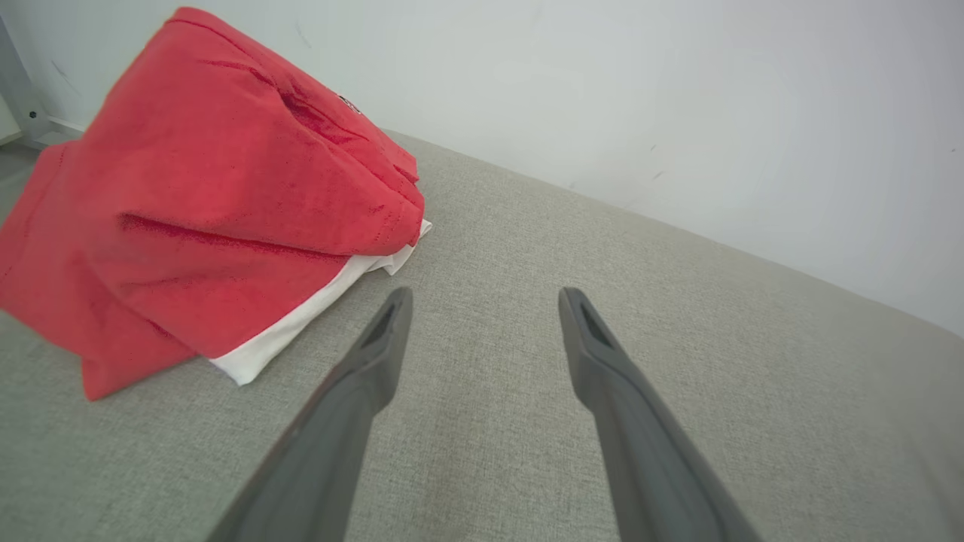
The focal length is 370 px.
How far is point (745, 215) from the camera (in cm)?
58.0
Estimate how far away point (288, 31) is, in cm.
51.0
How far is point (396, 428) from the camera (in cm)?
17.4
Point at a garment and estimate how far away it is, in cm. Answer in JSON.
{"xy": [196, 218], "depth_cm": 13.3}
